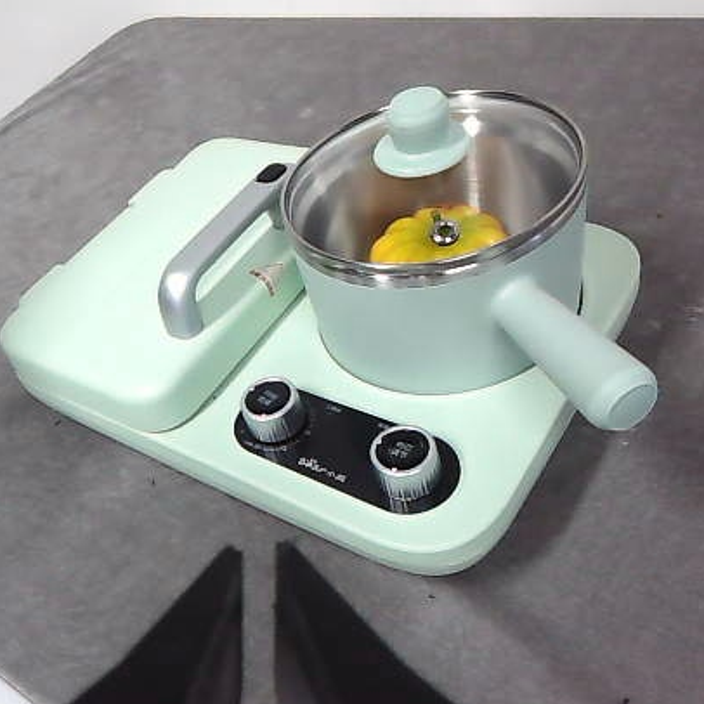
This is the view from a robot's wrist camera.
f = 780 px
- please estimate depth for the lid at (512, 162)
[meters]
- It's 0.425 m away.
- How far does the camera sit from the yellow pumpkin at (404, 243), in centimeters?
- That's 43.4 cm.
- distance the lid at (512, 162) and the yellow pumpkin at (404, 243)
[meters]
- Just about 0.071 m.
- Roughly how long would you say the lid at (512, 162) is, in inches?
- Approximately 6.1 in.
